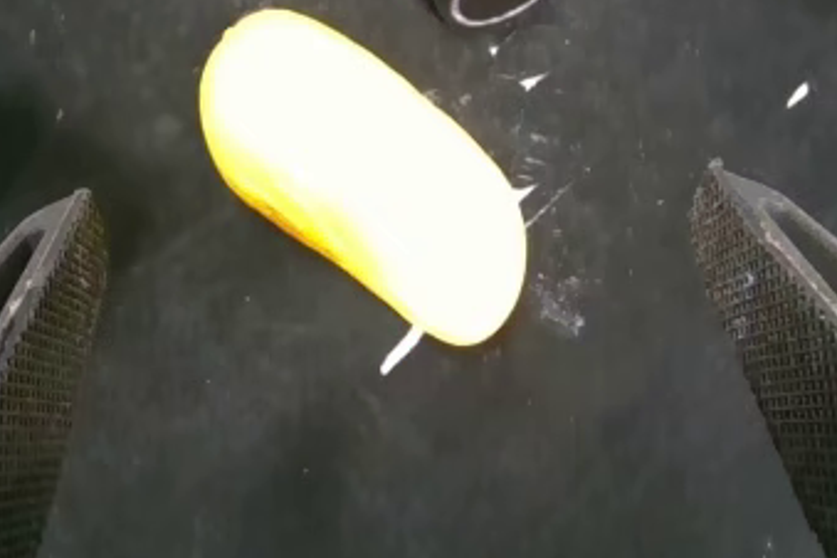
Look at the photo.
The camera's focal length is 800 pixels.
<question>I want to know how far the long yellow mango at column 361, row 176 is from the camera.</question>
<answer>23 centimetres</answer>
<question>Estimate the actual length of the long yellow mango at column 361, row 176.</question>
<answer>12 centimetres</answer>
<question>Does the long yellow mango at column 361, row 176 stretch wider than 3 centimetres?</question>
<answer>Yes</answer>
